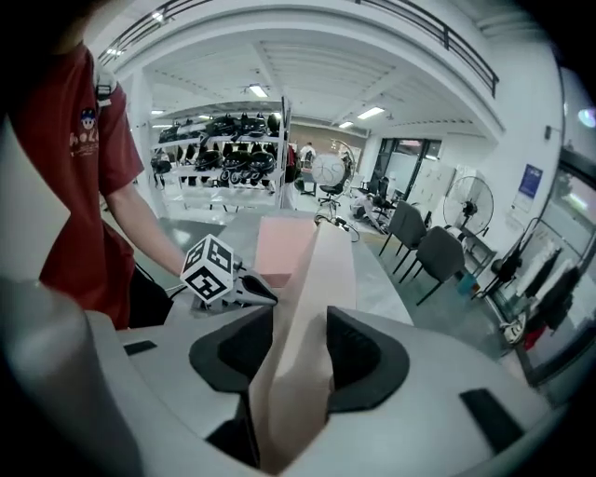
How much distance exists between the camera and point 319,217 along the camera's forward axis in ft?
2.403

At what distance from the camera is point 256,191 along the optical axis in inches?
82.81

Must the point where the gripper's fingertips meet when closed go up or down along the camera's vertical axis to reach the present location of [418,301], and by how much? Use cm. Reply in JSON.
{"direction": "down", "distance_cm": 67.1}

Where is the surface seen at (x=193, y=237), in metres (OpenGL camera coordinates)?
(-1.451, -0.006, -1.629)

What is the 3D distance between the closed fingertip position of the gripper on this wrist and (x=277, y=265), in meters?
0.286

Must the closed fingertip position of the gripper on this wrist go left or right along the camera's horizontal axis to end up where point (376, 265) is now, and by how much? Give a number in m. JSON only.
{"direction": "right", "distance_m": 0.316}

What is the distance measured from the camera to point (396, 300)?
39.2 centimetres

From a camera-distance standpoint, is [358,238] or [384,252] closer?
[358,238]

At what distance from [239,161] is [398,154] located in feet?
17.334

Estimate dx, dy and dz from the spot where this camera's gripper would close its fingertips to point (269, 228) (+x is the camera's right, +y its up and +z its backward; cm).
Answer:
(-11.3, 8.4, -42.9)

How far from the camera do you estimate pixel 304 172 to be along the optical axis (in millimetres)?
3789

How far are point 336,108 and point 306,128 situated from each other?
84.69 inches

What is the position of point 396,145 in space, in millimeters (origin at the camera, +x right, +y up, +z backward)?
(3499, 3332, -4027)

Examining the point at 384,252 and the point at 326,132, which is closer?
the point at 384,252

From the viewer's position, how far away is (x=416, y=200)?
8.413 feet

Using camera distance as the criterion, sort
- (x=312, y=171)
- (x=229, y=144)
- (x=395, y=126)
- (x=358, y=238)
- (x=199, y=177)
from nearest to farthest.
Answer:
1. (x=312, y=171)
2. (x=358, y=238)
3. (x=229, y=144)
4. (x=199, y=177)
5. (x=395, y=126)

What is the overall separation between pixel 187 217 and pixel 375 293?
9.294 feet

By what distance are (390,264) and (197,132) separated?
2.951 meters

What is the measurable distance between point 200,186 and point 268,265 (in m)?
2.750

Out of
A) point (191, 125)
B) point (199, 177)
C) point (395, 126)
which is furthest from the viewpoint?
point (395, 126)

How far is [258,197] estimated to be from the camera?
6.193 ft

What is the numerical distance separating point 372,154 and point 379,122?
62.61 inches

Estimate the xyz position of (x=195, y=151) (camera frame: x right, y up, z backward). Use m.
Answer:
(-1.761, 1.424, -1.802)

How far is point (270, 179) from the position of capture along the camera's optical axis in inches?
60.58

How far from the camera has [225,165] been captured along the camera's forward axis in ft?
4.792

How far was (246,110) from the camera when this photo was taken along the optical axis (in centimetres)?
147.6

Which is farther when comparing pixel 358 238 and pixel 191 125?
pixel 191 125
